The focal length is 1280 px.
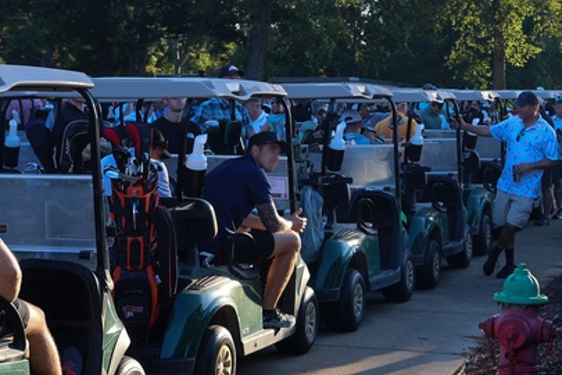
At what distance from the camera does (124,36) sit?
4314 cm

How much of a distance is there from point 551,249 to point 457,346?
19.1 ft

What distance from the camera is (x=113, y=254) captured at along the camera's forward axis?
798 cm

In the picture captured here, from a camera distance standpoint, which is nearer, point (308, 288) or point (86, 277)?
point (86, 277)

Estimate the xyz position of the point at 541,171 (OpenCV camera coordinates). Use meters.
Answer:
(2.73, -0.16, 13.28)

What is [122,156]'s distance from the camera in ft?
33.2

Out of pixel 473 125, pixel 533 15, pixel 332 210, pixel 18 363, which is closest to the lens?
pixel 18 363

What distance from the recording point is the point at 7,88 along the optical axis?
19.8 ft

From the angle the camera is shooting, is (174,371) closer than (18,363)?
No

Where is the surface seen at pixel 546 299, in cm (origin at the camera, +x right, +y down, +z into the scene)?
(166, 70, 798)

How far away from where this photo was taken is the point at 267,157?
30.5 feet

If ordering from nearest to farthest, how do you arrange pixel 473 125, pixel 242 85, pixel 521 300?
pixel 521 300 < pixel 242 85 < pixel 473 125

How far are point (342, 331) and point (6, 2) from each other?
34542mm

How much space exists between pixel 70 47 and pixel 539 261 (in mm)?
31835

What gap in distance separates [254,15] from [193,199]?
3406cm

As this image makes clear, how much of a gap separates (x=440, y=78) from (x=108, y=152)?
4014cm

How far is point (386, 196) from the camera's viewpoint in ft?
38.2

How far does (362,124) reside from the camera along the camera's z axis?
16207 millimetres

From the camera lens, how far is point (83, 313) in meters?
7.06

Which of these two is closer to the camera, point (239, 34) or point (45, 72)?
point (45, 72)

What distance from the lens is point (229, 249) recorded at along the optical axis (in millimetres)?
8685

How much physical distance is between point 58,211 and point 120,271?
2.84 ft

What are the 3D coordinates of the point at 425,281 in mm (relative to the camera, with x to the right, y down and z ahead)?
(1430, 925, 12709)
